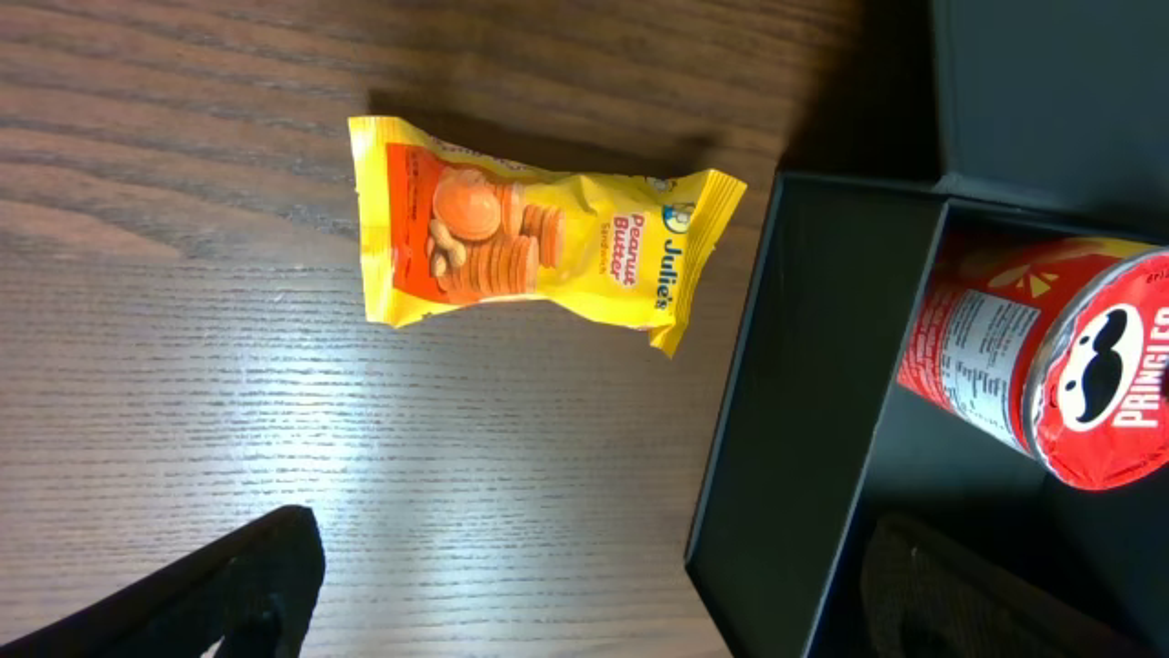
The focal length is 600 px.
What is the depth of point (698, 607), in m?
0.290
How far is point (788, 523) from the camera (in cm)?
20.6
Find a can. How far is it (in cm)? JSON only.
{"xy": [1036, 350], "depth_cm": 15.9}
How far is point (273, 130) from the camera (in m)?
0.184
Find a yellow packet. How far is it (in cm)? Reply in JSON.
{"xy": [488, 229], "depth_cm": 17.9}
